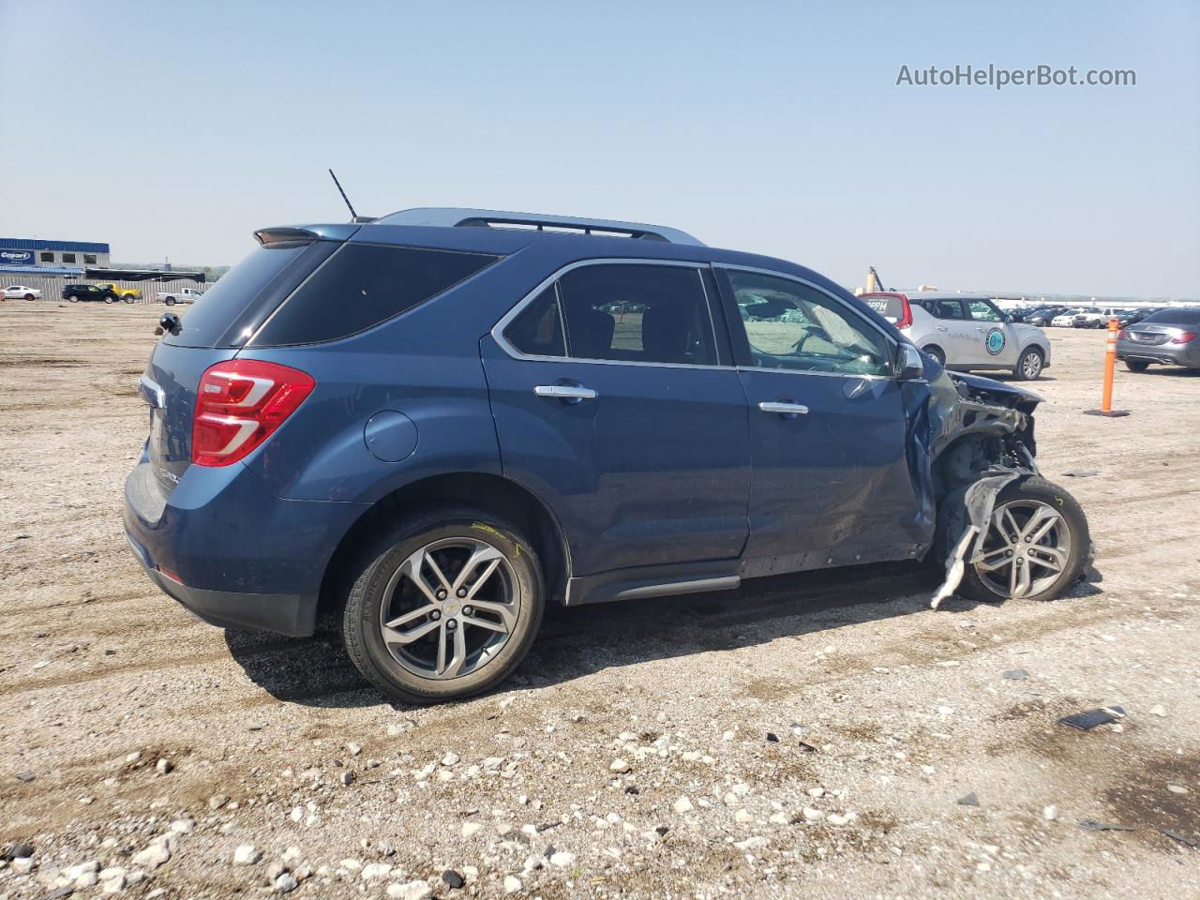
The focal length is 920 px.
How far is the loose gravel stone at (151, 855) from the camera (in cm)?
270.3
